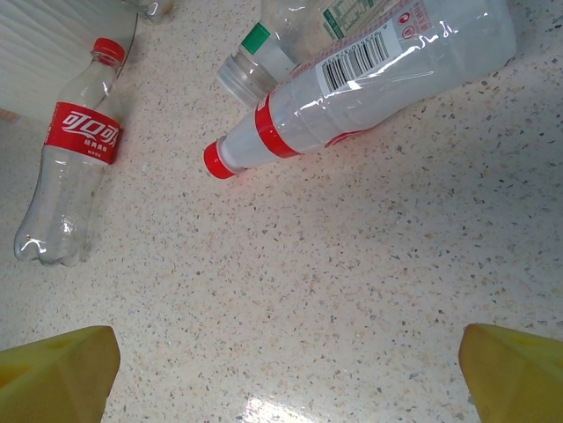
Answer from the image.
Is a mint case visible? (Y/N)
N

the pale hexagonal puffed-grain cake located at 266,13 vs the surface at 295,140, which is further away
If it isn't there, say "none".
none

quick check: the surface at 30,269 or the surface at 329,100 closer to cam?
the surface at 329,100

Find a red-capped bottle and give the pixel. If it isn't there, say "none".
369,79

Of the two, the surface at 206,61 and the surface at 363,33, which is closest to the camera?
the surface at 363,33

